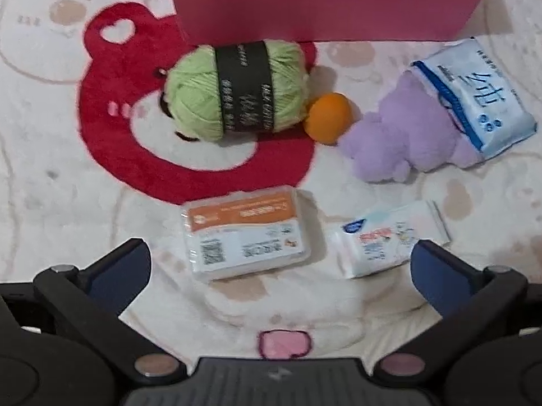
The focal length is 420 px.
Input: A hand reaching in from which edge of the photo is more likely to knock the purple plush, left or right?
Output: right
Input: Moving sideways, through which edge could the purple plush leave the frame after the shorter trip: right or left?
Output: right
